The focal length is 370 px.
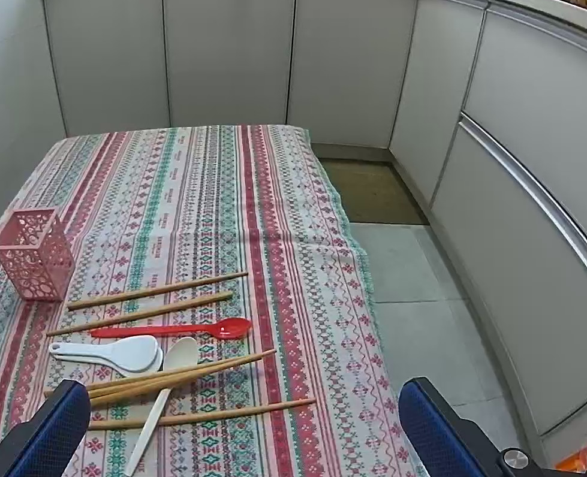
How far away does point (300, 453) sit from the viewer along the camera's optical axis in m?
0.32

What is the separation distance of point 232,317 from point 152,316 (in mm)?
98

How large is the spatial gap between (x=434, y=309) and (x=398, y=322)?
0.408 ft

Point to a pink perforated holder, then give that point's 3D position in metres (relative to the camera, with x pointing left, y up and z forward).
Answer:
(33, 254), at (0.295, -0.012, 0.348)

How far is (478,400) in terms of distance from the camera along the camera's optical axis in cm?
71.7

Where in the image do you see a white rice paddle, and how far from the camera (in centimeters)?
(110, 353), 36.3 centimeters

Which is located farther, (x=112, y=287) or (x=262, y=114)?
(x=262, y=114)

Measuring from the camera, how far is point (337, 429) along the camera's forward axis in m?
0.34

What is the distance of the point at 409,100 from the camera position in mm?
1206

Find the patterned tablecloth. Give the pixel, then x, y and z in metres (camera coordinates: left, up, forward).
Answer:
(221, 455), at (0.065, -0.206, 0.305)

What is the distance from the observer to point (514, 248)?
28.41 inches

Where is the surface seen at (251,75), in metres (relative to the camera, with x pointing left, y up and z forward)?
(0.126, 0.550, 1.150)

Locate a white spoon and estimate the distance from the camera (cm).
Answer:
[158, 404], 32.3 cm

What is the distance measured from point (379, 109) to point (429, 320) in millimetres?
792

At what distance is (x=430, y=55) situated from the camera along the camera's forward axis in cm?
101.6

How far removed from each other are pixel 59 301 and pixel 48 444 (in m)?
0.42

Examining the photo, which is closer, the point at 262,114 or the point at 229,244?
the point at 229,244

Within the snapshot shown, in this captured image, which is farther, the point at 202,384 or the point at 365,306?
the point at 365,306

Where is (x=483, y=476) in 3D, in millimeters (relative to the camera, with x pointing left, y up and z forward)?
(-46, -51, 63)

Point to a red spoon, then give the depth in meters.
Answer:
(173, 330), 0.400 meters

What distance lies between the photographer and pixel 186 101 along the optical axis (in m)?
1.17

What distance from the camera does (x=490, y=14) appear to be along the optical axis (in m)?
0.69
